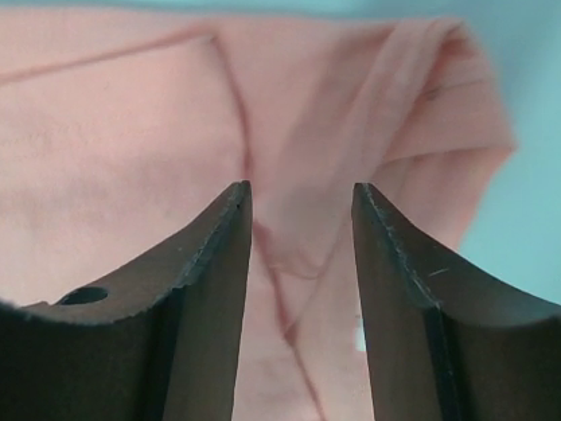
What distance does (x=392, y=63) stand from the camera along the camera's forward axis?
162 millimetres

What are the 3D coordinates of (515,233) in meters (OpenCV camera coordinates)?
(0.083, 0.008, 0.183)

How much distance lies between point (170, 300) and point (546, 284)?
15.8 cm

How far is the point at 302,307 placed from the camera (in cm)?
19.6

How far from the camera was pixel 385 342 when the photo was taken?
10.5cm

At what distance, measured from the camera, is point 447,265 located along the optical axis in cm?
9.1

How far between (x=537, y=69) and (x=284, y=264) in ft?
0.357

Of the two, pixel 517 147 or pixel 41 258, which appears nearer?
pixel 517 147

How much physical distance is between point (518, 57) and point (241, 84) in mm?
93

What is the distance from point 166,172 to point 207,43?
0.048 metres

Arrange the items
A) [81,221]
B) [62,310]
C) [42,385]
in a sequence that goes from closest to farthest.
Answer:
[42,385], [62,310], [81,221]

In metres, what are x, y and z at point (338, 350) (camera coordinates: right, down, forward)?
(0.021, 0.051, 0.197)

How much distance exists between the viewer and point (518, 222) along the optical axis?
182mm

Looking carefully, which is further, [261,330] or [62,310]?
[261,330]

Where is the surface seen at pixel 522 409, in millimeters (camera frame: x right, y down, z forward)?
(21, 17, 45)

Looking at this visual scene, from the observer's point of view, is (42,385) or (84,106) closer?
(42,385)

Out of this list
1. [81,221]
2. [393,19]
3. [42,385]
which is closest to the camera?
[42,385]

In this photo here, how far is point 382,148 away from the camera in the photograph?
17.1 centimetres

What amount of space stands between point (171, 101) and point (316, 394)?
123 mm

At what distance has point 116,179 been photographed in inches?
7.50

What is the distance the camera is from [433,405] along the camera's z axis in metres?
0.068

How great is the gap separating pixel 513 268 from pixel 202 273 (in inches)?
5.43

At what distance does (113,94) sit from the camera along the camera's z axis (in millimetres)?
181
